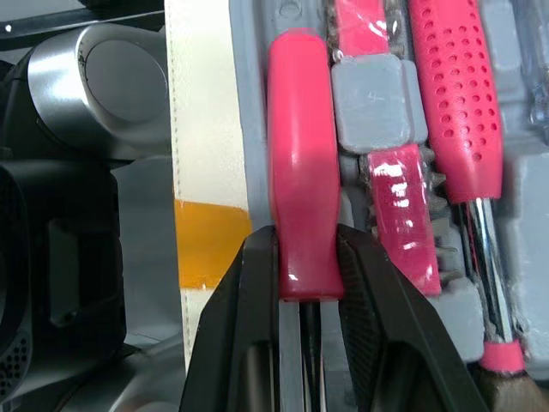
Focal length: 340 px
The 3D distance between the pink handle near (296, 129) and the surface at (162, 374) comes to 8.4 inches.
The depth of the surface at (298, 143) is 3.7 inches.
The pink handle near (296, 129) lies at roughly 3.7 inches from the camera.
